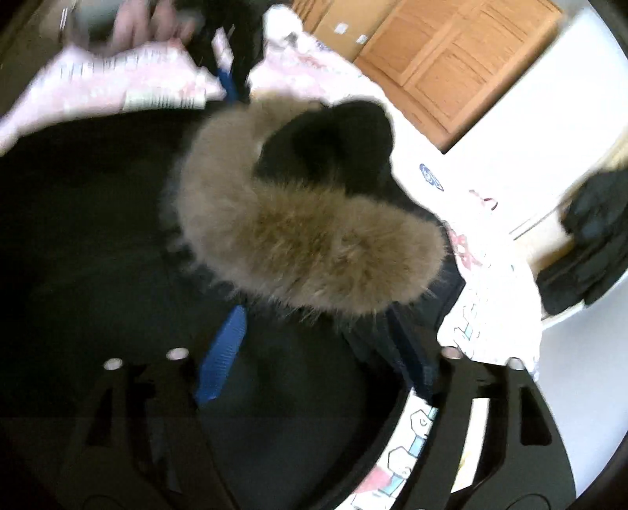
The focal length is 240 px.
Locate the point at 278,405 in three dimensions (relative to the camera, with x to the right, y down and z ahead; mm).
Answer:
(-28, 128, 161)

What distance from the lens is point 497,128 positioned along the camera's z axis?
3.961ft

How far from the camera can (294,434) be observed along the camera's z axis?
151 millimetres

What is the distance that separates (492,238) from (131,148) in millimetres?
994

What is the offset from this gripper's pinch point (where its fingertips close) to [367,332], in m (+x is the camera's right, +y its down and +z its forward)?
(0.054, 0.052, 0.102)

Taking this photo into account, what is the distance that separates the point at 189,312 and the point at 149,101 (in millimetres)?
363

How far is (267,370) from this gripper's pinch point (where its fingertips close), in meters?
0.087

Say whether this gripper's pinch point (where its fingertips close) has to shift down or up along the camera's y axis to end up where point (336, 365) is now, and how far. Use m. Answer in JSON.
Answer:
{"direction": "down", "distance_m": 0.074}

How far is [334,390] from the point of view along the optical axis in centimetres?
18.8

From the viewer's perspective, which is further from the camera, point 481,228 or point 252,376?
point 481,228

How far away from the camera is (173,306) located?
160 millimetres

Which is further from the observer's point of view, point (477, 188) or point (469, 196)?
point (477, 188)

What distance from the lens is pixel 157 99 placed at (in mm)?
294

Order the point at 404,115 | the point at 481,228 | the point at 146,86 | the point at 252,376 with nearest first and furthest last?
the point at 252,376 < the point at 146,86 < the point at 481,228 < the point at 404,115

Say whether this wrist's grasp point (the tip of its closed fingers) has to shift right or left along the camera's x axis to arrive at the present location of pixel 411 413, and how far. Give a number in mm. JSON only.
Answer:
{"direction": "right", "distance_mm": 118}

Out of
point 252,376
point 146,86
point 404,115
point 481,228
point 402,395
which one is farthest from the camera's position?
point 404,115

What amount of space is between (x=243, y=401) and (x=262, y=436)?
0.108ft

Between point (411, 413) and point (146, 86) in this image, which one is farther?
point (146, 86)

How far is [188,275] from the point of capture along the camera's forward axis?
17.8 centimetres

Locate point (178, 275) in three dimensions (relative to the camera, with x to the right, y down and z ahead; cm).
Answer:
(-11.0, 2.5, 17.3)

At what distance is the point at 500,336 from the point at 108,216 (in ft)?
2.327

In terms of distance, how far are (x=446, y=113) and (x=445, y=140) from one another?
7.81 inches

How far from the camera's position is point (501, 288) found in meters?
0.529

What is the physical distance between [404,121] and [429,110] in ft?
2.416

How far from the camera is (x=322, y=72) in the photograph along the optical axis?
76.2cm

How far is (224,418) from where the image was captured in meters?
0.137

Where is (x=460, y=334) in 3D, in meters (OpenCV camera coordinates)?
(0.256, 0.156, 0.345)
